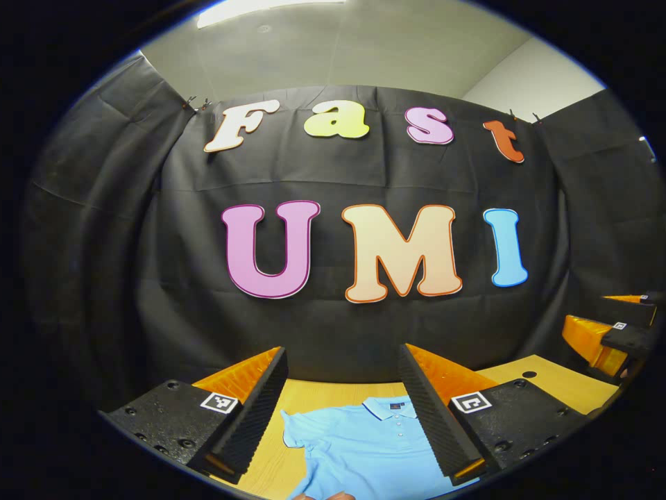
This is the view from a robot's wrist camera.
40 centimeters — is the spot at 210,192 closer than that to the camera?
No
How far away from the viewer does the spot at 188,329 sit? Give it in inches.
Around 22.9 inches
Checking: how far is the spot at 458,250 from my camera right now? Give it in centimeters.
Around 57.0 centimeters
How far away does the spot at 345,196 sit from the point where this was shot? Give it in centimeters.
Around 63.2 centimeters
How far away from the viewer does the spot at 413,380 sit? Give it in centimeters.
Around 9.9 centimeters
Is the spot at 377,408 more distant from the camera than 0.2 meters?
Yes
